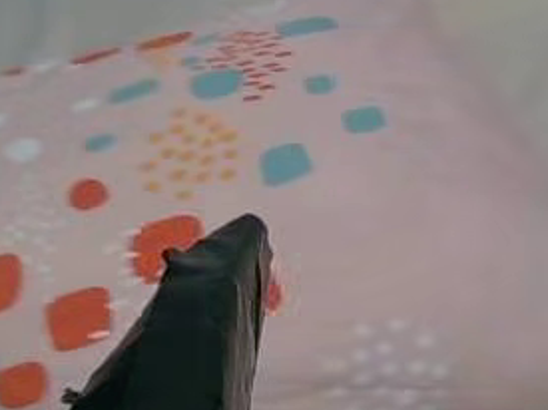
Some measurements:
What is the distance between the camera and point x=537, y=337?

37.7cm

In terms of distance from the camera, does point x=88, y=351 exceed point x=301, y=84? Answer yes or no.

no

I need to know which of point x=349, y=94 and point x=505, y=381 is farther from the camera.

point x=349, y=94

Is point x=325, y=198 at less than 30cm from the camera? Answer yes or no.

no

